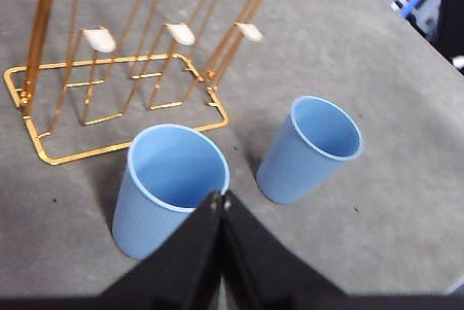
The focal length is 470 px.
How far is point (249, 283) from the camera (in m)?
0.084
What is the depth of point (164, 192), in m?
0.435
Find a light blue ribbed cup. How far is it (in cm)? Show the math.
Pixel: (175, 165)
Opposite edges: (113, 220), (209, 139)
Size in pixels = sqrt((209 - 113)^2 + (220 - 139)^2) = 126 px
Real size ≈ 10.7 cm
Distance from the camera = focal length * real size / size in pixels = 470 * 10.7 / 126 = 39.9 cm
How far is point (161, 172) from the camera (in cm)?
42.1
